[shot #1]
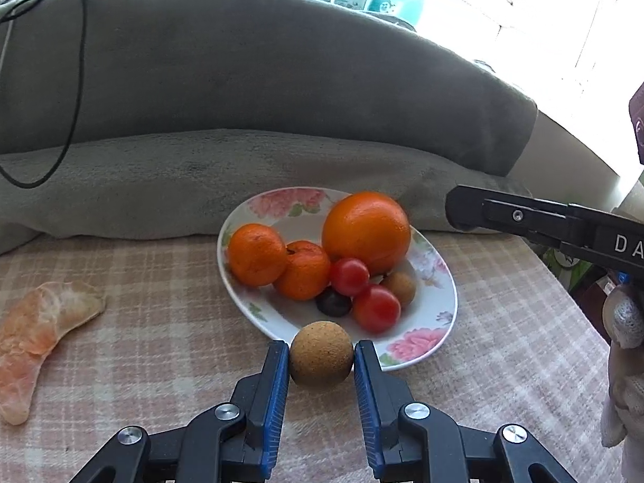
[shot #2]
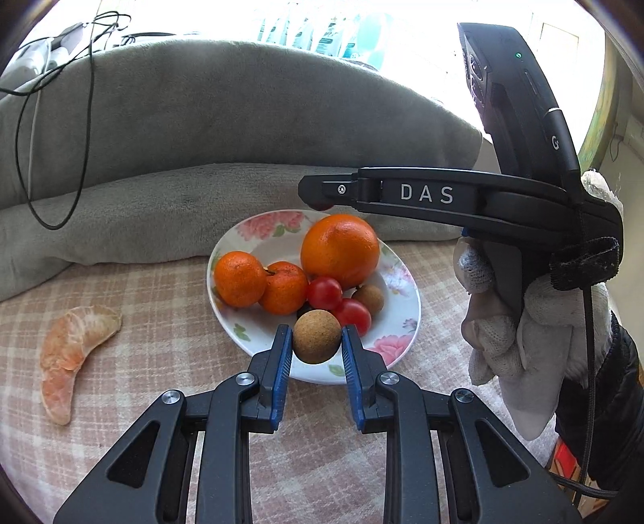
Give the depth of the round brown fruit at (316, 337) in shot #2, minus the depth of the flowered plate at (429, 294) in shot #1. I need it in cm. -12.8cm
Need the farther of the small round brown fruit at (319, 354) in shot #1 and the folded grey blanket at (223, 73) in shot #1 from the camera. The folded grey blanket
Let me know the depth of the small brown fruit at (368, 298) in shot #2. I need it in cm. 19.5cm
